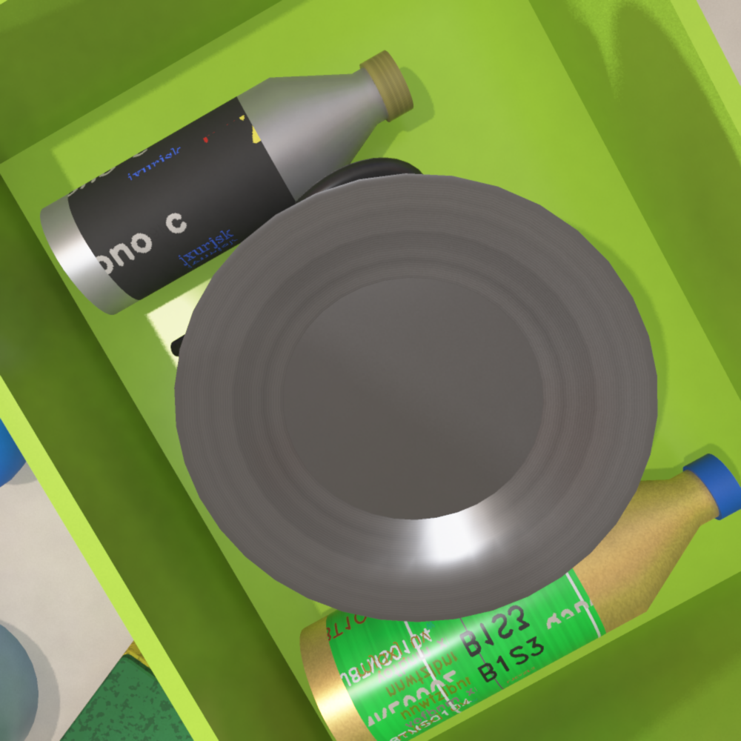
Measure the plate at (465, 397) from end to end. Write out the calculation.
True span ≈ 19.1 cm
Edges: (175, 397), (656, 397)
Span in the image = 656 − 175 = 481 px
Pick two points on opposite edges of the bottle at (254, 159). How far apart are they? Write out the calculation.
True span ≈ 17.7 cm
Edges: (65, 269), (402, 75)
Span in the image = √((402 − 65)² + (269 − 75)²) = 389 px
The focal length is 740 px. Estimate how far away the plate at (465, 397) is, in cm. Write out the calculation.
Distance = focal length × true span ÷ span in the image = 740 × 19.1 ÷ 481 = 29.4 cm
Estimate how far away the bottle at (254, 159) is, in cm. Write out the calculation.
Distance = focal length × true span ÷ span in the image = 740 × 17.7 ÷ 389 = 33.7 cm
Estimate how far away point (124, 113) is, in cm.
38.8
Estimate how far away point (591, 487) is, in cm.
31.0
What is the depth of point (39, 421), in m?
0.289
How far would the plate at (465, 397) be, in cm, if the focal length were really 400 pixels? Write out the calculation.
Distance = focal length × true span ÷ span in the image = 400 × 19.1 ÷ 481 = 15.9 cm
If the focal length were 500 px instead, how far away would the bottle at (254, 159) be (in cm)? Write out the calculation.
Distance = focal length × true span ÷ span in the image = 500 × 17.7 ÷ 389 = 22.8 cm
